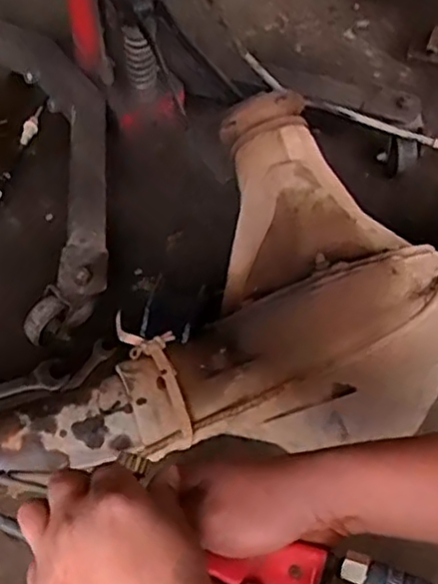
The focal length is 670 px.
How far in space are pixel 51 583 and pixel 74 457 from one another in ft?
0.842

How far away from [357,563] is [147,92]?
790 millimetres

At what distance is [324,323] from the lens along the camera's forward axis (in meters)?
0.570

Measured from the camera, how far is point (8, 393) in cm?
79.3

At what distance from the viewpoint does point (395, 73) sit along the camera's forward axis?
116.6 centimetres

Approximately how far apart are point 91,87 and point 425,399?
2.271ft

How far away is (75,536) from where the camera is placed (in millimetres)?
328

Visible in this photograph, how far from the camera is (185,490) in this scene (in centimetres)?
39.3

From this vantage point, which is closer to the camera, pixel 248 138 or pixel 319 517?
pixel 319 517

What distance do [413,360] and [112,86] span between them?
677mm

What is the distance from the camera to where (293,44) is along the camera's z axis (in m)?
1.186

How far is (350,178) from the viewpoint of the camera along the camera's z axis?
1.060m

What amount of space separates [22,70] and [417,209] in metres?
0.649

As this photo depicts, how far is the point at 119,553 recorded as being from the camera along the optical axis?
0.317 meters

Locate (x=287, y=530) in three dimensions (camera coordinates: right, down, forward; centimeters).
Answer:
(3.9, 13.6, 37.8)

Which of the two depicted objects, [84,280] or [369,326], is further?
[84,280]

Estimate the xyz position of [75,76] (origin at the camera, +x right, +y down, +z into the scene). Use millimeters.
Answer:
(-217, -322, 1021)

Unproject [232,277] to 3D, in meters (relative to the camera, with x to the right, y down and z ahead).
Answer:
(0.014, -0.015, 0.730)

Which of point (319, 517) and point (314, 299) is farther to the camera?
point (314, 299)

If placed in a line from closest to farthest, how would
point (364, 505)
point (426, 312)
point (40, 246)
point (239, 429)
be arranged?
point (364, 505) → point (426, 312) → point (239, 429) → point (40, 246)

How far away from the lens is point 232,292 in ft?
2.367

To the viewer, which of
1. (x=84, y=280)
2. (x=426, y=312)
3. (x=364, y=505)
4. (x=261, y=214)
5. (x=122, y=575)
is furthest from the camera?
(x=84, y=280)

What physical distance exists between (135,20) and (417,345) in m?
0.606
